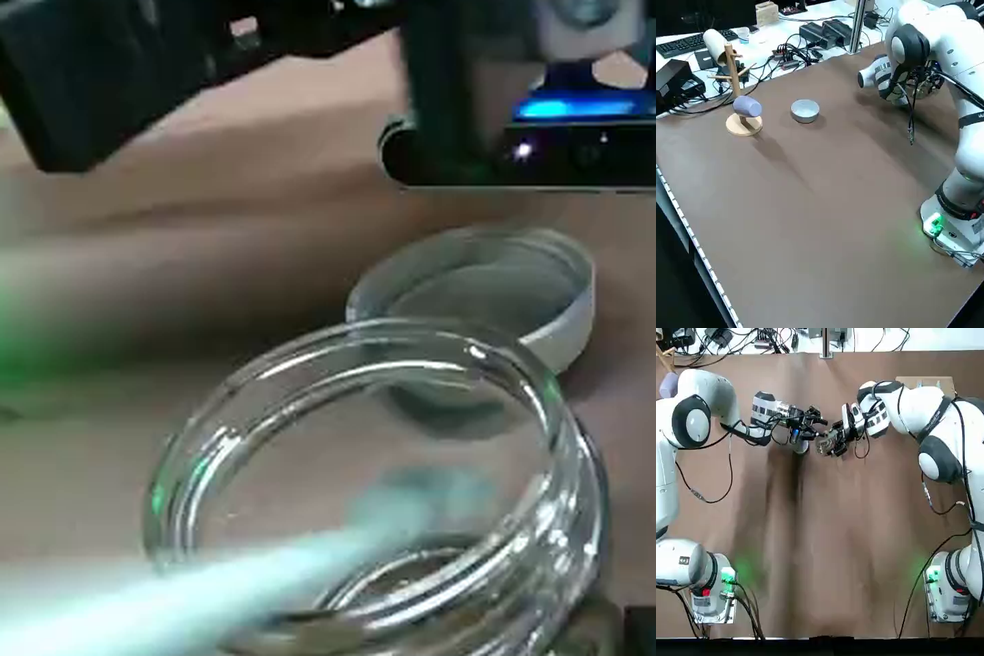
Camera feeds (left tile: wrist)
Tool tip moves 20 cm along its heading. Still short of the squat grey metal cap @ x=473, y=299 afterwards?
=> no
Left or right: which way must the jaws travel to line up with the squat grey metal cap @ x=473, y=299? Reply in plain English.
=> To grasp the squat grey metal cap @ x=473, y=299, the jaws have to slide right.
